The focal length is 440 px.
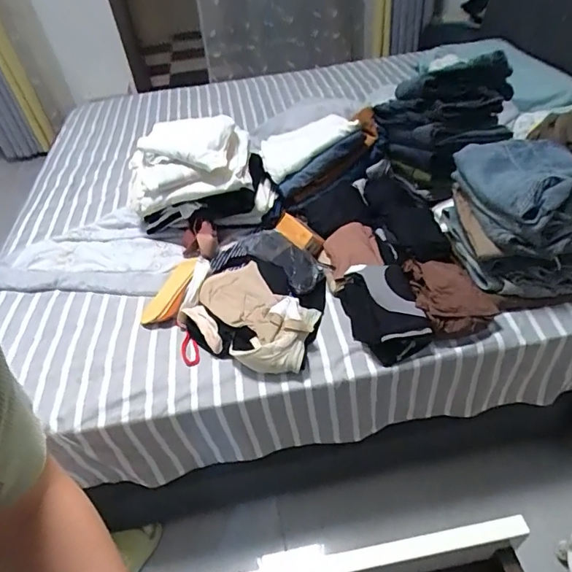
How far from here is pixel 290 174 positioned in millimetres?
1222

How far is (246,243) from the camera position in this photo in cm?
112.9

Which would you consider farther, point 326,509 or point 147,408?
point 326,509

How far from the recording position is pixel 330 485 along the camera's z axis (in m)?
1.083

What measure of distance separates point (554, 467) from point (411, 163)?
0.835 m

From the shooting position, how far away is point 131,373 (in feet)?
3.007

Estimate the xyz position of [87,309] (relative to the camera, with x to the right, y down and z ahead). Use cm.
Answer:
(-48.1, 5.8, 107.8)

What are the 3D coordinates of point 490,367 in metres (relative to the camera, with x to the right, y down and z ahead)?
(0.420, 0.167, 0.911)

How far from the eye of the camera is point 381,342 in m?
0.858

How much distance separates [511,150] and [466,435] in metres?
0.641

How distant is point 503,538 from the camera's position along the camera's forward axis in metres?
0.446

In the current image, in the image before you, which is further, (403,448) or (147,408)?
(403,448)

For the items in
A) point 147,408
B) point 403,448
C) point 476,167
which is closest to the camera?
point 147,408

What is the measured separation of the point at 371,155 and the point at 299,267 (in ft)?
1.438

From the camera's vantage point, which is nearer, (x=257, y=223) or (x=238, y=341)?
(x=238, y=341)

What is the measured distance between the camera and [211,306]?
969 millimetres

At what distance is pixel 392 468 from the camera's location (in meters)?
1.049

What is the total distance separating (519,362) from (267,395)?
0.524m

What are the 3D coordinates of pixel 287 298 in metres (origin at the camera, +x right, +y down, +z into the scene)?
(0.004, 0.027, 0.930)

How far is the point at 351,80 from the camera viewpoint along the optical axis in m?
2.076

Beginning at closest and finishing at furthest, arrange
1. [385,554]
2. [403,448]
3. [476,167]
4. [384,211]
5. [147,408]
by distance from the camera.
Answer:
[385,554]
[147,408]
[476,167]
[403,448]
[384,211]

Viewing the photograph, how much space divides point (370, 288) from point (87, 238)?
2.700 feet

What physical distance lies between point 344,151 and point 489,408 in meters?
0.753
